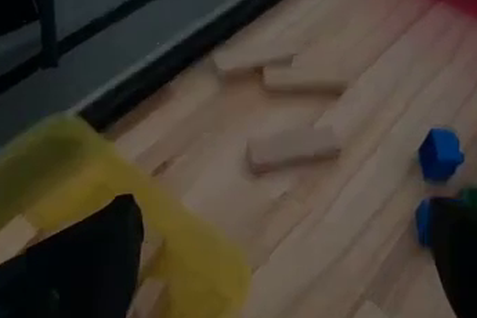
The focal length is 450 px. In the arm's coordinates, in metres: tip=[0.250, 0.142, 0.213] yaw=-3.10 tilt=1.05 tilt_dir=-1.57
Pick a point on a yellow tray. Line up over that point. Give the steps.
Yellow tray: at (197, 252)
Spot straight below the gripper: below the image
Offset right in the image ≈ -0.036 m
Offset up in the image ≈ 0.084 m
Image right, in the arm's axes = (cos(yaw), sin(yaw)) = (cos(-3.10), sin(-3.10)) = (-0.999, -0.042)
Image up, in the arm's axes = (-sin(yaw), cos(yaw)) = (0.042, -0.999)
Move = offset right × image right + offset up × image up = -0.036 × (-0.999, -0.042) + 0.084 × (0.042, -0.999) = (0.039, -0.082) m
Target = tip + move = (0.250, 0.142) + (0.039, -0.082) = (0.289, 0.060) m
Length of the move = √(0.039² + (-0.082)²) = 0.091 m
Lined up already (within 0.02 m)? 0.091 ≥ 0.02, so no
